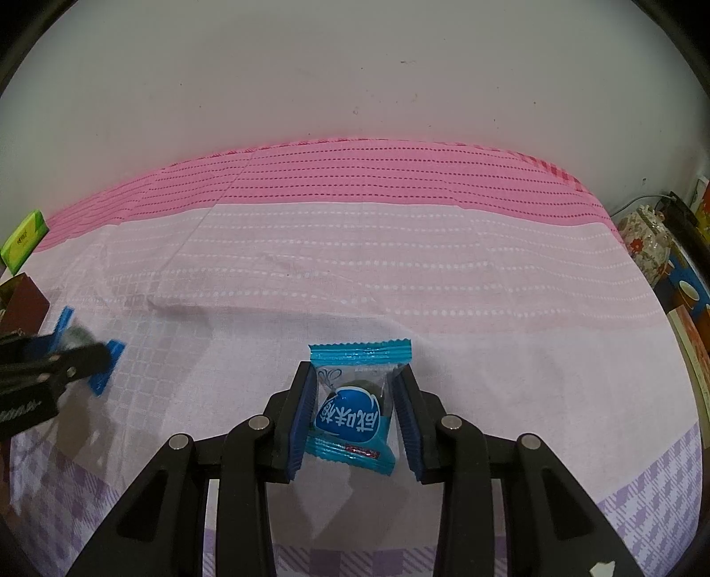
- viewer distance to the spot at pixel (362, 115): 29.1 centimeters
